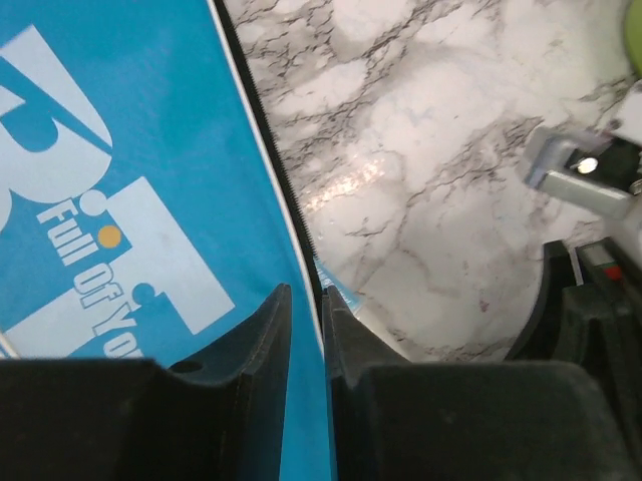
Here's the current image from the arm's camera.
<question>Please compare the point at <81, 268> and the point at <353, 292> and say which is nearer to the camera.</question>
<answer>Between the point at <353, 292> and the point at <81, 268>, the nearer to the camera turns out to be the point at <81, 268>.</answer>
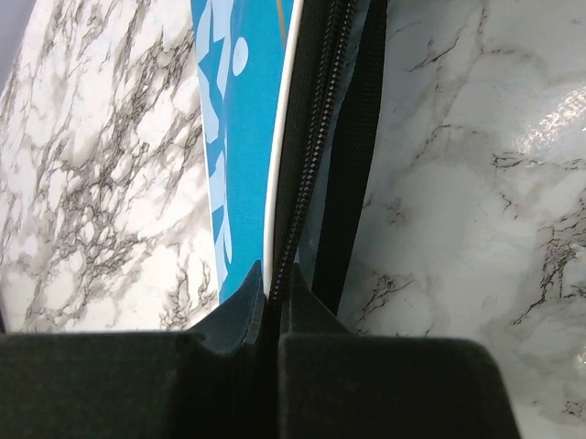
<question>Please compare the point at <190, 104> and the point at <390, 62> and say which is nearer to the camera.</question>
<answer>Between the point at <390, 62> and the point at <190, 104>, the nearer to the camera turns out to be the point at <390, 62>.</answer>
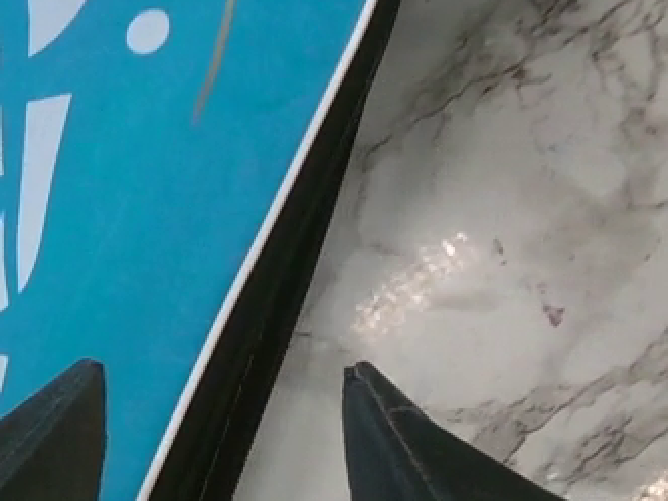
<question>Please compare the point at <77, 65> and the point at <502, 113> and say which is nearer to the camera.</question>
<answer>Between the point at <502, 113> and the point at <77, 65>, the nearer to the camera turns out to be the point at <77, 65>.</answer>
